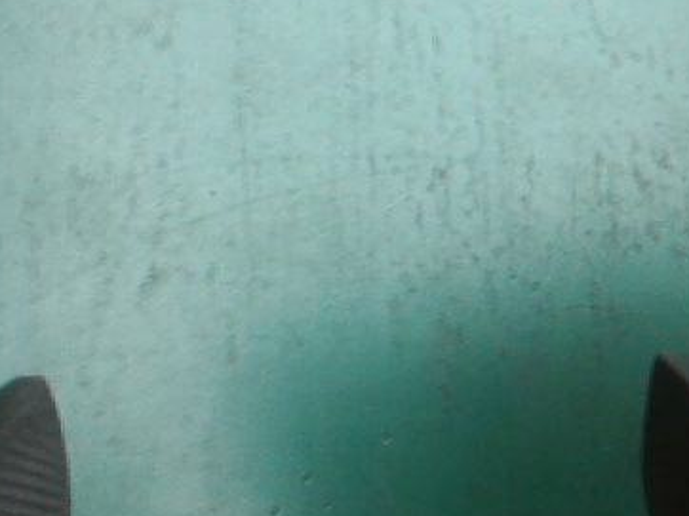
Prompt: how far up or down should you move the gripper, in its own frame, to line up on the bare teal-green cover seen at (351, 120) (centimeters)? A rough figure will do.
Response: 3 down

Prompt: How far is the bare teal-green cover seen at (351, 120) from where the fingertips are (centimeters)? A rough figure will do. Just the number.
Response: 23

